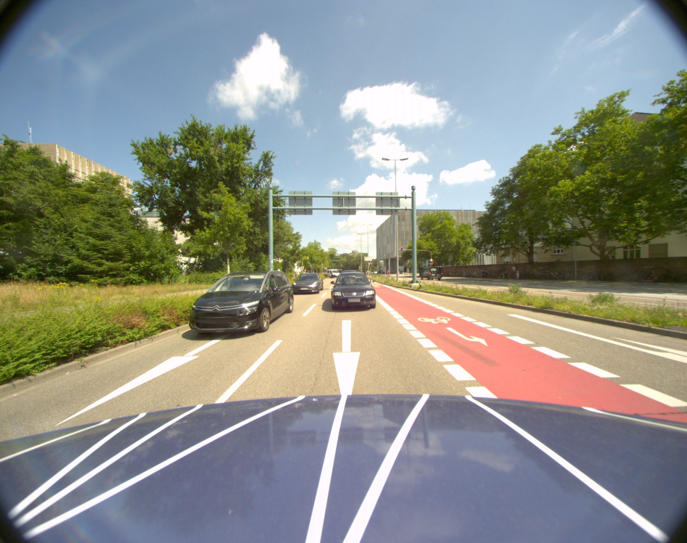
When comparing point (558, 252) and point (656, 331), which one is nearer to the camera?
point (656, 331)

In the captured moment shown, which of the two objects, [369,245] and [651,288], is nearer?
[651,288]

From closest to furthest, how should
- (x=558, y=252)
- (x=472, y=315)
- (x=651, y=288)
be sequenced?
(x=472, y=315) → (x=651, y=288) → (x=558, y=252)

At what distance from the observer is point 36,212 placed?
18.7m

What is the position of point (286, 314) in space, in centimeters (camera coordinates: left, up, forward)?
(214, -145, 879)

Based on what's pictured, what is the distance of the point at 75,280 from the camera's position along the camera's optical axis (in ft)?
56.9

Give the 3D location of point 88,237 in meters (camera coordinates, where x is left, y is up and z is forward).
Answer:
(17.01, 2.41, 16.02)

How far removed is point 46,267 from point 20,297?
10522mm

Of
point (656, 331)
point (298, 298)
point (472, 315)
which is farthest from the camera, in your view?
point (298, 298)

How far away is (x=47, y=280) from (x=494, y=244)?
151ft

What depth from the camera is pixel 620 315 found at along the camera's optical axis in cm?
627

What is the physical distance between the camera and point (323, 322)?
7.80 m

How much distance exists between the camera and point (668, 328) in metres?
4.98

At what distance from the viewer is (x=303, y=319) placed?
8.46 m

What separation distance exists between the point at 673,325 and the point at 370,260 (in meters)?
51.0

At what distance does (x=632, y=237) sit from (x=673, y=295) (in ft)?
59.5

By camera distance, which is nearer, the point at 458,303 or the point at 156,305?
the point at 156,305

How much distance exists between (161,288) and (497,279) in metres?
39.7

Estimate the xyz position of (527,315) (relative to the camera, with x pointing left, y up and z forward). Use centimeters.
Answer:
(-576, -132, 761)

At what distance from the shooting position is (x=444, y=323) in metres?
7.00

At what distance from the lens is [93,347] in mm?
4512

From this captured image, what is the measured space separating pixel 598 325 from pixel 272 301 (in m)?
8.40

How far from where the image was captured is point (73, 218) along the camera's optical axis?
1755 cm
